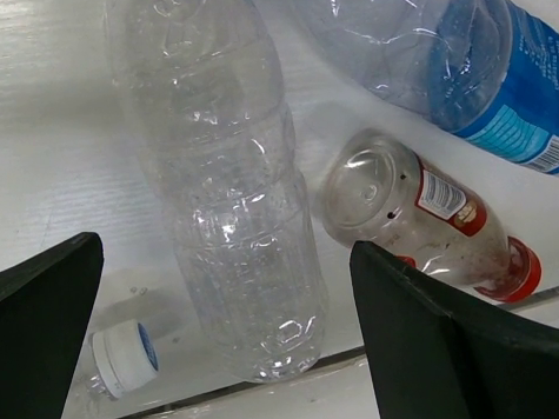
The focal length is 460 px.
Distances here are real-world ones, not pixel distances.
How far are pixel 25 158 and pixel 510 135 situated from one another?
0.701 feet

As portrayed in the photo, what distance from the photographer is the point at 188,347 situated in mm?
263

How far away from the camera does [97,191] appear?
0.683 feet

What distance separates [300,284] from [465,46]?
122 mm

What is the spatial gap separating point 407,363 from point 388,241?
12.2 cm

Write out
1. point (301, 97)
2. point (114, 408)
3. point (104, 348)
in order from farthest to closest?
point (114, 408) → point (301, 97) → point (104, 348)

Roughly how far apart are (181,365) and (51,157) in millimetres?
141

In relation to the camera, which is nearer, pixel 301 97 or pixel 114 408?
pixel 301 97

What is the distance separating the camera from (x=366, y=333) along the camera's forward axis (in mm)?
135

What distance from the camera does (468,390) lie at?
2.97 inches

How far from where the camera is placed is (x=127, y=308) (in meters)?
0.238

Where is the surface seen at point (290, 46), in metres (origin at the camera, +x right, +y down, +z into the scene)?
(0.005, -0.077, 0.216)

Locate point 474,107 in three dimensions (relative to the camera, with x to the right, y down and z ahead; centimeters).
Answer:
(8.3, -4.4, 20.2)

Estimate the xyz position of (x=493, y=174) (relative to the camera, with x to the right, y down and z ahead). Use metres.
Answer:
(0.132, -0.022, 0.296)

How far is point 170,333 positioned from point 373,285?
161mm

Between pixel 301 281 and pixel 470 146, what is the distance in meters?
0.144

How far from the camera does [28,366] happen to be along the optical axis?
99 mm

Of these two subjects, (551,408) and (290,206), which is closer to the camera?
(551,408)

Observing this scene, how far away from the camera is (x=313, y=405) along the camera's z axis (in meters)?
0.316

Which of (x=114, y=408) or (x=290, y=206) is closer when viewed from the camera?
(x=290, y=206)

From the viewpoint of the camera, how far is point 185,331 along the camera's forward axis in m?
0.257

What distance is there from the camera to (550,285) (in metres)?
0.362

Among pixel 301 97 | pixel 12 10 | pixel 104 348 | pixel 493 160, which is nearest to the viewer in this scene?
pixel 12 10
